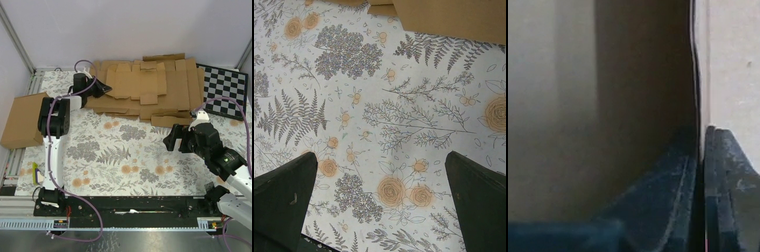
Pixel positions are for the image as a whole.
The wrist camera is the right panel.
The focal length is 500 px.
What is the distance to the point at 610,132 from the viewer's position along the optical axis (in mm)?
138

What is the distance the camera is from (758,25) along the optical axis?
0.18 m

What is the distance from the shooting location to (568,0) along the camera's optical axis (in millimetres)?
125

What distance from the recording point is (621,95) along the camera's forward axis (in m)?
0.14

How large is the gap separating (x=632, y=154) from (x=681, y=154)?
3.2 cm

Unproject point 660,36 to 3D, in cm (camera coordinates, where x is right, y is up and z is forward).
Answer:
(0.8, 2.7, 14.9)

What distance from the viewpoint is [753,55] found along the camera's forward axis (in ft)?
0.59

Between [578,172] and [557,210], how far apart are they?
11 mm

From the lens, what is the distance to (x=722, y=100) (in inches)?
6.66

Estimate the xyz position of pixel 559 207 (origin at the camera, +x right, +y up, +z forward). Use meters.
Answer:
(-0.017, -0.019, 0.129)

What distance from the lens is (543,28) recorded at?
121mm

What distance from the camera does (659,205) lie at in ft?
0.28

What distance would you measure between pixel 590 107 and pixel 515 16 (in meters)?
0.03

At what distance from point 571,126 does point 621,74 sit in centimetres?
2.1

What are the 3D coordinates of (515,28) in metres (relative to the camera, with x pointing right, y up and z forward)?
(-0.026, 0.022, 0.116)

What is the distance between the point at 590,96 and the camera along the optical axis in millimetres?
133
